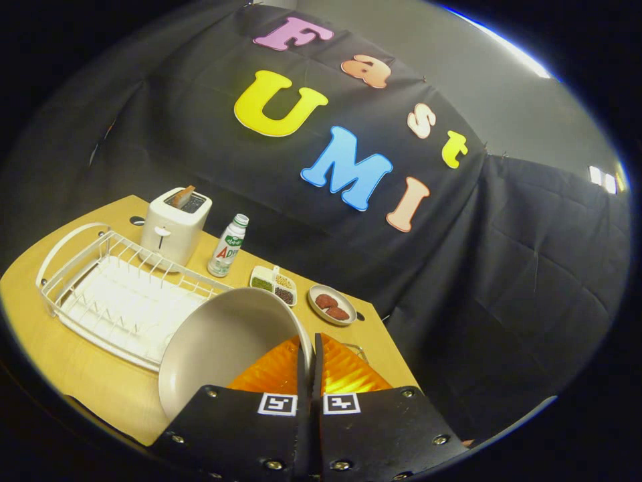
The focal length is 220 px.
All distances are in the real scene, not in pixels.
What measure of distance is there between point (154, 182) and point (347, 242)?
1.581 feet

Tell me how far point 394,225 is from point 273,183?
329 mm

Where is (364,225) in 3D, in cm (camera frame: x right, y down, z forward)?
(10.6, -4.3, 53.3)

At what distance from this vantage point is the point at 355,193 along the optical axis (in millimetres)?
501

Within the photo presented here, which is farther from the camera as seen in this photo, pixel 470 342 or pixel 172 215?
pixel 470 342

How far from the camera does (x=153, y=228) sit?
0.639 ft

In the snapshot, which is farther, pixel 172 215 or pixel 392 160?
pixel 392 160

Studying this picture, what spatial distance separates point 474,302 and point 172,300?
0.67 meters

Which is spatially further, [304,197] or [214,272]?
[304,197]

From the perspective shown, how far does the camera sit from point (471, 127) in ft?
1.73

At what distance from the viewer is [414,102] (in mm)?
452

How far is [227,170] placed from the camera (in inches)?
15.94

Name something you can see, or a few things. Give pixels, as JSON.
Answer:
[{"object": "wooden table", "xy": [81, 365]}, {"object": "plate", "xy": [222, 345]}]

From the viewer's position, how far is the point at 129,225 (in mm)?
260

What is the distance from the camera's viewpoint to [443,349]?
0.47 meters

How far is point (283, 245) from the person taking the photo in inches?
19.62

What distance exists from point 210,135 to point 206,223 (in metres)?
0.22

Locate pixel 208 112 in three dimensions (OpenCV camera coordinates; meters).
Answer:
(-0.226, -0.307, 0.333)
